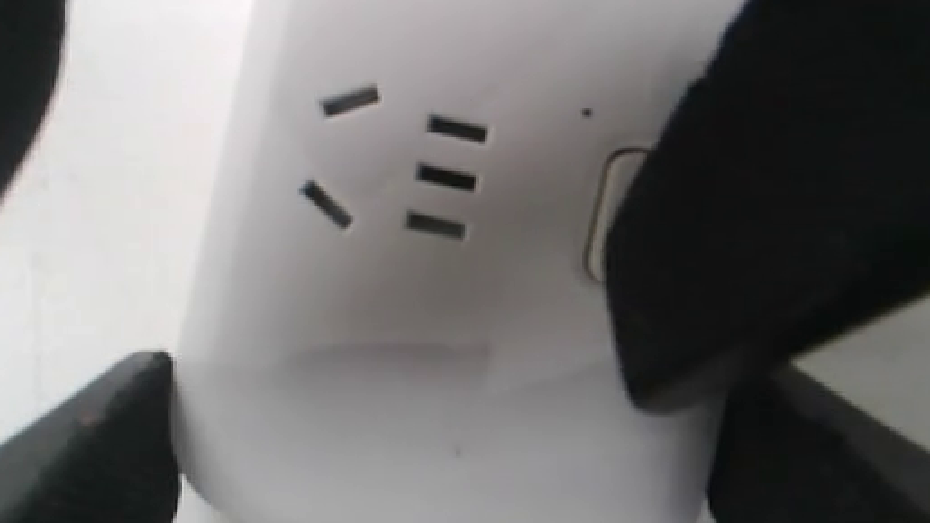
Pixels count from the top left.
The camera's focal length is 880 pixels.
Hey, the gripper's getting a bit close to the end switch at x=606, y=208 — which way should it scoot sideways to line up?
right
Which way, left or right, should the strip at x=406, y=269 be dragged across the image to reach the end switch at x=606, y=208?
right
